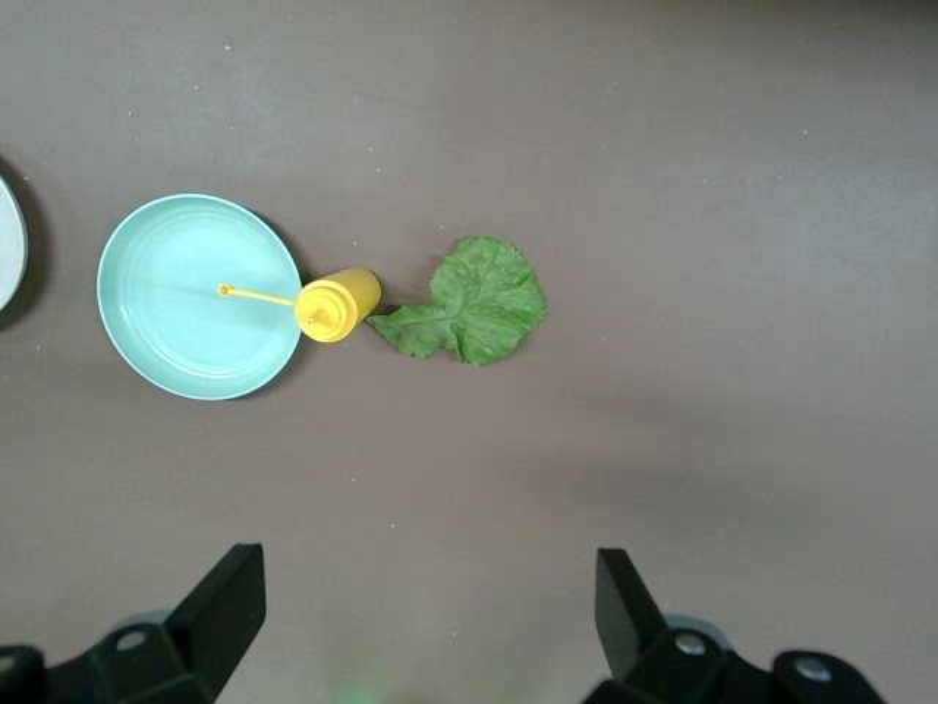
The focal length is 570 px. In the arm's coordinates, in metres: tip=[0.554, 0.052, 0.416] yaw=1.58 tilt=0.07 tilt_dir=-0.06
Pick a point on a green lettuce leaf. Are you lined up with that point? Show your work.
Green lettuce leaf: at (487, 304)
Spot straight below the gripper: (459, 338)
Offset right in the image ≈ 0.028 m
Offset up in the image ≈ 0.034 m
Image right, in the arm's axes = (cos(yaw), sin(yaw)) = (cos(1.58), sin(1.58)) = (-0.009, 1.000)
Image up, in the arm's axes = (-sin(yaw), cos(yaw)) = (-1.000, -0.009)
Move = offset right × image right + offset up × image up = 0.028 × (-0.009, 1.000) + 0.034 × (-1.000, -0.009) = (-0.034, 0.028) m
Target = tip + move = (0.554, 0.052) + (-0.034, 0.028) = (0.520, 0.080) m
Distance to move = √((-0.034)² + 0.028²) = 0.044 m
Lined up (within 0.02 m)? 0.044 ≥ 0.02, so no
